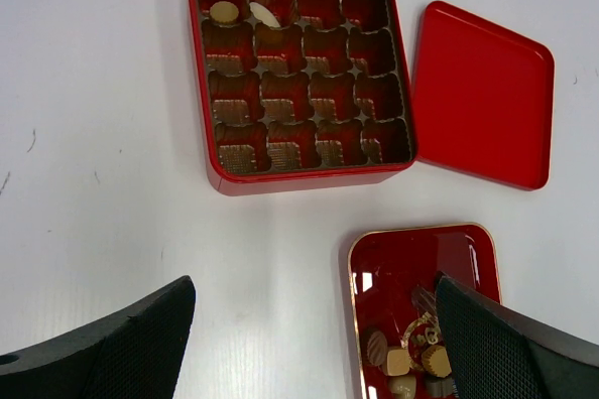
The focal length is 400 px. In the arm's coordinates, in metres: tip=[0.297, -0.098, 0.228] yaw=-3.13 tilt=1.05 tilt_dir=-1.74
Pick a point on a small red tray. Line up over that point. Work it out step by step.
Small red tray: at (393, 261)
Going straight down, the gripper lands at: (244, 295)
Gap right in the image ≈ 0.145 m
Gap up in the image ≈ 0.035 m
Image right, in the arm's axes = (cos(yaw), sin(yaw)) = (cos(-3.13), sin(-3.13)) = (-1.000, -0.012)
Image up, in the arm's axes = (-sin(yaw), cos(yaw)) = (0.012, -1.000)
Move = gap right × image right + gap up × image up = 0.145 × (-1.000, -0.012) + 0.035 × (0.012, -1.000) = (-0.145, -0.037) m
Target = tip + move = (0.297, -0.098) + (-0.145, -0.037) = (0.152, -0.135) m
Length of the move = √((-0.145)² + (-0.037)²) = 0.150 m
Lined up before moving (within 0.02 m)? 0.150 ≥ 0.02, so no
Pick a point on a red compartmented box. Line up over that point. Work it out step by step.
Red compartmented box: at (317, 85)
Going straight down, the gripper lands at: (244, 295)
Gap right in the image ≈ 0.054 m
Gap up in the image ≈ 0.190 m
Image right, in the arm's axes = (cos(yaw), sin(yaw)) = (cos(-3.13), sin(-3.13)) = (-1.000, -0.012)
Image up, in the arm's axes = (-sin(yaw), cos(yaw)) = (0.012, -1.000)
Move = gap right × image right + gap up × image up = 0.054 × (-1.000, -0.012) + 0.190 × (0.012, -1.000) = (-0.052, -0.191) m
Target = tip + move = (0.297, -0.098) + (-0.052, -0.191) = (0.245, -0.289) m
Length of the move = √((-0.052)² + (-0.191)²) = 0.198 m
Lined up before moving (within 0.02 m)? 0.198 ≥ 0.02, so no
